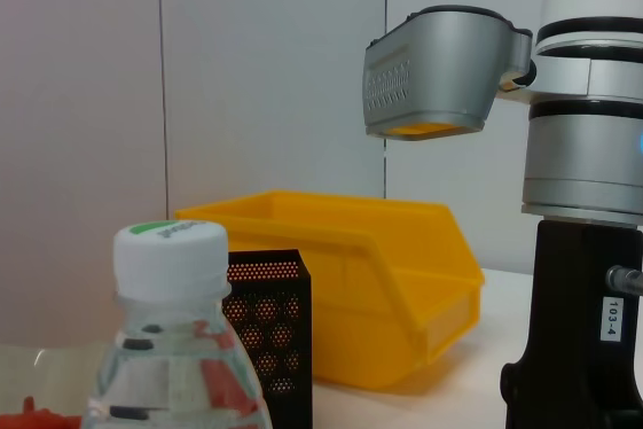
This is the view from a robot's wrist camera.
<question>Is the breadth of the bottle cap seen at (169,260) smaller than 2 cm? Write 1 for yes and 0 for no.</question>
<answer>0</answer>
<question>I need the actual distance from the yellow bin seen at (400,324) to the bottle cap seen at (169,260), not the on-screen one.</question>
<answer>Looks like 31.3 cm.</answer>
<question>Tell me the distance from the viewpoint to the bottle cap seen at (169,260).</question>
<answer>About 18.7 cm.</answer>
